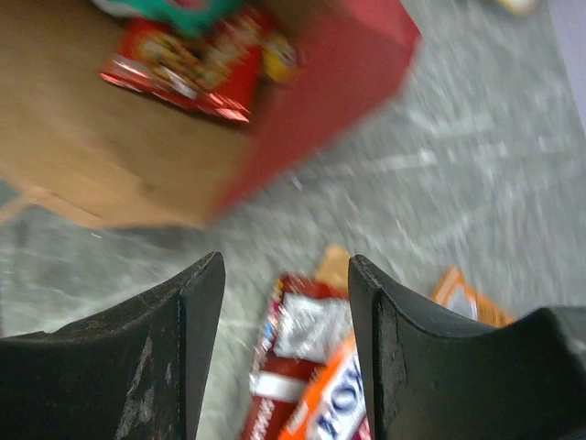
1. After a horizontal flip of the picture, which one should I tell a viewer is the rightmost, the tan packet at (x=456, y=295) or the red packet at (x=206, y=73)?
the red packet
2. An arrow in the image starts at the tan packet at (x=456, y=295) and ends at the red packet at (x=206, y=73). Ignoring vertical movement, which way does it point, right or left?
left
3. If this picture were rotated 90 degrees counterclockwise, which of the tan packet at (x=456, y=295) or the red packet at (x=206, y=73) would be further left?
the red packet
